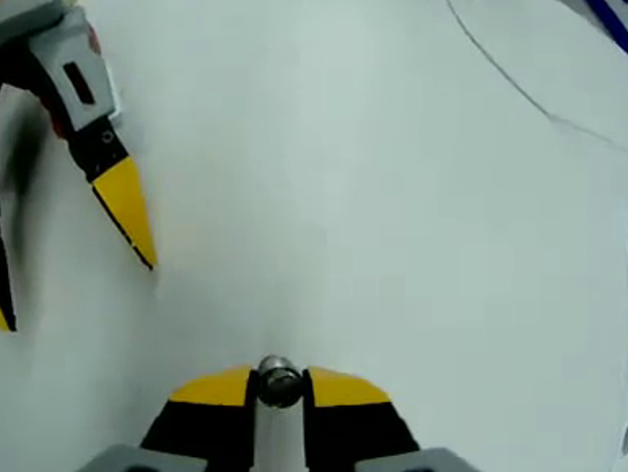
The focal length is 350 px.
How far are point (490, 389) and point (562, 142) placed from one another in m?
0.23

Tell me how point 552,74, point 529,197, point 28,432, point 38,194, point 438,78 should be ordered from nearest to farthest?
point 28,432
point 38,194
point 529,197
point 438,78
point 552,74

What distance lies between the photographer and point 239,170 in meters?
0.18

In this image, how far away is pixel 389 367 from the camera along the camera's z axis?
16.6 cm

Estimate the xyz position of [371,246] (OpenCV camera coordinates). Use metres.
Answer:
(0.031, 0.006, 0.185)

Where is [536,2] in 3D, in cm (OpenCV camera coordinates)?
(37.2, -35.8, 36.8)

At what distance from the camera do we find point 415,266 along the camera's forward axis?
0.19m

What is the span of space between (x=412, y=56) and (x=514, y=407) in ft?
0.88

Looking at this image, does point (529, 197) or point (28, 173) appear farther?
point (529, 197)

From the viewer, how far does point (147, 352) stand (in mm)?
147

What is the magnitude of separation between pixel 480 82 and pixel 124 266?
0.984 ft

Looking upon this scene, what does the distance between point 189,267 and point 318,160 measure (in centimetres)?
9.4

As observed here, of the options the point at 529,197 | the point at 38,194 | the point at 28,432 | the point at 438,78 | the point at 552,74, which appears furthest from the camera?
the point at 552,74

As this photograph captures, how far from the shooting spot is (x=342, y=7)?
9.91 inches

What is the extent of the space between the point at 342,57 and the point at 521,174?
0.532 ft

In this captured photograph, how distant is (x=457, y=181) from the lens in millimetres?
210

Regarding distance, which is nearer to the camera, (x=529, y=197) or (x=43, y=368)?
(x=43, y=368)

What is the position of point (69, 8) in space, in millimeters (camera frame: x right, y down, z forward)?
(-116, -108, 106)

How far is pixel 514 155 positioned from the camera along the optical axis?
23.0cm

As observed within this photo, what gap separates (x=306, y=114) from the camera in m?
0.20

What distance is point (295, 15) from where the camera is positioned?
0.24m

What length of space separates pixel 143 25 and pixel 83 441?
29.1 cm

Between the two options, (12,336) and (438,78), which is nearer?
(12,336)
